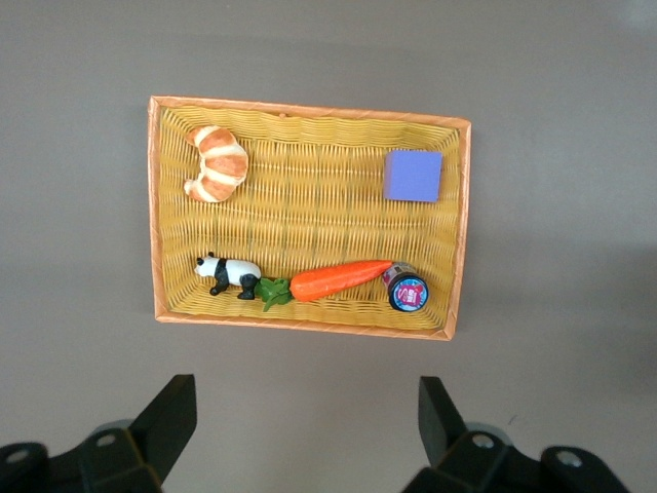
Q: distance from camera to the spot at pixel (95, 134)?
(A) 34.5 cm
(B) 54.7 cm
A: B
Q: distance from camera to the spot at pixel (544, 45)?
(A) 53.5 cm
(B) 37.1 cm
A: A
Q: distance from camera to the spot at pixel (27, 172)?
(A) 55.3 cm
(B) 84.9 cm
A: A
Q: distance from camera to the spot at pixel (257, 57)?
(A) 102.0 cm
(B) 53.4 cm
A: B
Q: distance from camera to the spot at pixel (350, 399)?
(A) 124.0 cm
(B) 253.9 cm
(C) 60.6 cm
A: C
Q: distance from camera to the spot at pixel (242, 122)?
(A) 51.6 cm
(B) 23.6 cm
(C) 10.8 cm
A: A
